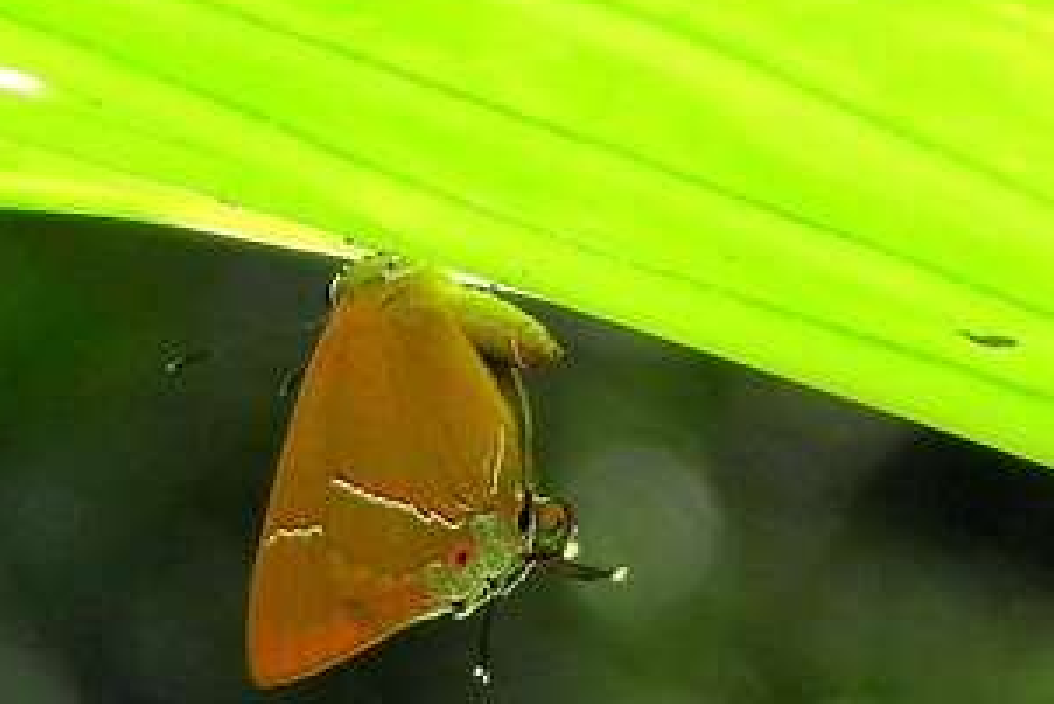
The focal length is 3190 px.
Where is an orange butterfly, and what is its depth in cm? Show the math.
Position in the image: (404, 474)
Edge pixels: (313, 674), (470, 288)
Size in the image = sqrt((470 - 313)^2 + (674 - 288)^2) = 417 px
True size: about 2.1 cm
Distance from the camera = focal length * true size / size in the image = 3190 * 2.1 / 417 = 16.1 cm
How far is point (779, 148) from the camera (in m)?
0.11
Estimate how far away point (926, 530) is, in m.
0.19
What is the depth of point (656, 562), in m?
0.19
